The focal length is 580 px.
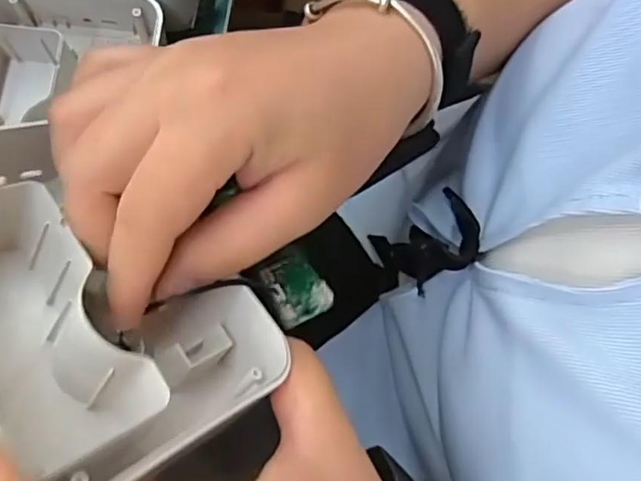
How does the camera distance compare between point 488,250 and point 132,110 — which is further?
point 488,250

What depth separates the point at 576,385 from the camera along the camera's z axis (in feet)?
0.701

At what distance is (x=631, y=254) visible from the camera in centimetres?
22.0

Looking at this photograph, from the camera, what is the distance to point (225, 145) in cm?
16.9

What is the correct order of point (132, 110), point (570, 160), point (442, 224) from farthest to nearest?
point (442, 224), point (570, 160), point (132, 110)

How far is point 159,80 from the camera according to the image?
17.7cm

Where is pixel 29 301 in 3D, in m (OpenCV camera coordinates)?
(-0.106, 0.022, 0.201)

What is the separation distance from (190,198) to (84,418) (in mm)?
82

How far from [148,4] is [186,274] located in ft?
0.582

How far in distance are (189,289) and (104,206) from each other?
42mm

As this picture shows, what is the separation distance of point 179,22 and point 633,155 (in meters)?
0.238

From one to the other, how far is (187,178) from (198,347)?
0.079 m

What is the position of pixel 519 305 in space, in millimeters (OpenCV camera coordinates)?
(74, 24, 234)

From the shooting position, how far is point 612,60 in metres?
0.230

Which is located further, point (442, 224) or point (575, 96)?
point (442, 224)

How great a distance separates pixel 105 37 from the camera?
32.4 centimetres

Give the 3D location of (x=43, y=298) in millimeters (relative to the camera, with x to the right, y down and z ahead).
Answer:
(-102, 21, 203)

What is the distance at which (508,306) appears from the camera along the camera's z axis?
23.9 centimetres

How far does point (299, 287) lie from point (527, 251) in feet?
0.309

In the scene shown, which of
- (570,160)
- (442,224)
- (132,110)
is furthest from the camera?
(442,224)

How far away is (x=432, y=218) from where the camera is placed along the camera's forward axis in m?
0.294

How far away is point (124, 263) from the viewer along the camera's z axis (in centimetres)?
18.0
